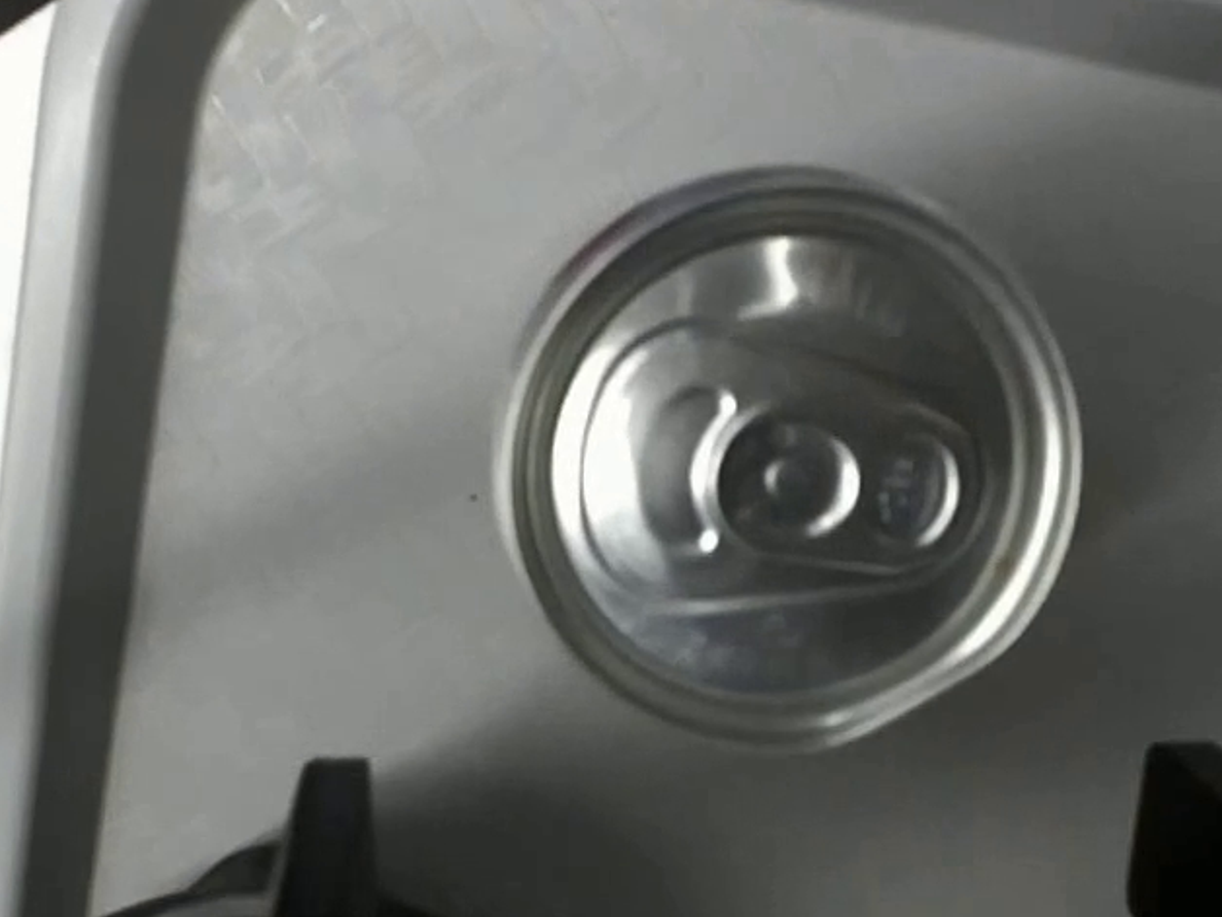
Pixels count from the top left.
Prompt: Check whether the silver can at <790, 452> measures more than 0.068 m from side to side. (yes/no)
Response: No.

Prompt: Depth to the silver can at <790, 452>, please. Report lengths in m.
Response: 0.134 m.

